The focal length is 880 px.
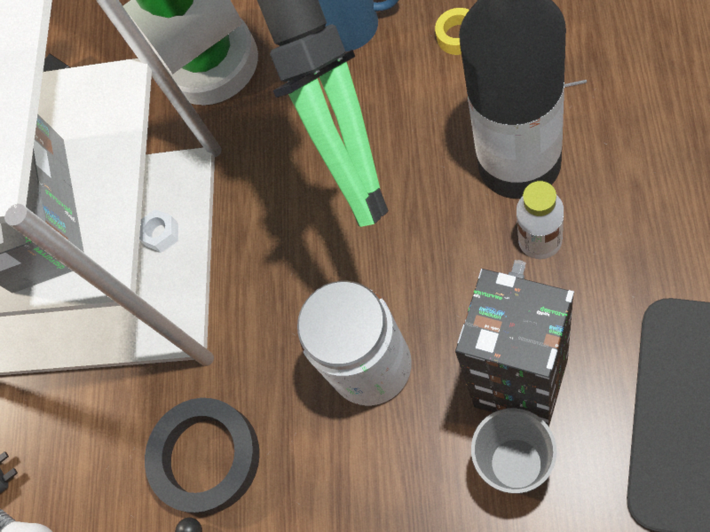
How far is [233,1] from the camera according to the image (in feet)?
3.63

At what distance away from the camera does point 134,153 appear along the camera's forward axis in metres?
0.82

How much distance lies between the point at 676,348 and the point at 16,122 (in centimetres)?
61.0

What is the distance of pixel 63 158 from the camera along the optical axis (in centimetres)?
82.3

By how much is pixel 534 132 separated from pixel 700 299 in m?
0.24

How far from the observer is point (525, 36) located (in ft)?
2.30

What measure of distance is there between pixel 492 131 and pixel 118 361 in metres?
0.46

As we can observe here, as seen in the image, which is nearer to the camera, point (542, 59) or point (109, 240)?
point (542, 59)

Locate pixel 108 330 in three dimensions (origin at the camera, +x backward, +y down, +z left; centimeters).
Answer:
(-96.2, 7.0, 26.8)

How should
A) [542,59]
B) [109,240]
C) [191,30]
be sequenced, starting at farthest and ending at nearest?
[191,30]
[109,240]
[542,59]

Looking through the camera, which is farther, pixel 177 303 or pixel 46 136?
pixel 177 303

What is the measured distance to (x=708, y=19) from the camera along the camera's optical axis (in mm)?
967

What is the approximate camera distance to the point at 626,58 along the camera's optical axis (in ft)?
3.18

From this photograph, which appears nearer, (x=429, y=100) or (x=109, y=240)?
(x=109, y=240)

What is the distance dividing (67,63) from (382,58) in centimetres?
40.8

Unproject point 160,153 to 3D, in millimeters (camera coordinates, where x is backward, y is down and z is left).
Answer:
(-1033, -131, 227)

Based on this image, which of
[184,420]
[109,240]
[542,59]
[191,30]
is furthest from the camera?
[191,30]

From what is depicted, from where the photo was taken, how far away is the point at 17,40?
65.8cm

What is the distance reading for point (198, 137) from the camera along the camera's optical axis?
98.9 centimetres

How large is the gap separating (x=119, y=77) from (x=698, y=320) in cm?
60.3

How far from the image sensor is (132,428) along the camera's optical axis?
3.041 ft

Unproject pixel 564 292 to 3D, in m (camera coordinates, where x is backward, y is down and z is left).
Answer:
(-0.680, 0.020, -0.161)

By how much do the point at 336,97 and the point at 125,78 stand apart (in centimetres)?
28.5
